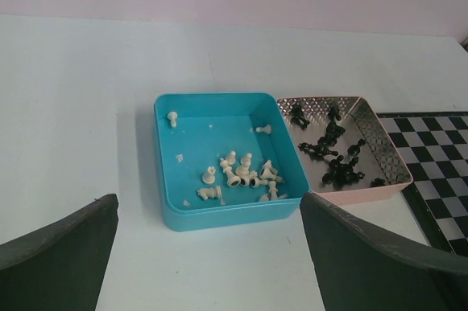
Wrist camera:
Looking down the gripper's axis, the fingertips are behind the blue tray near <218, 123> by 28 centimeters.
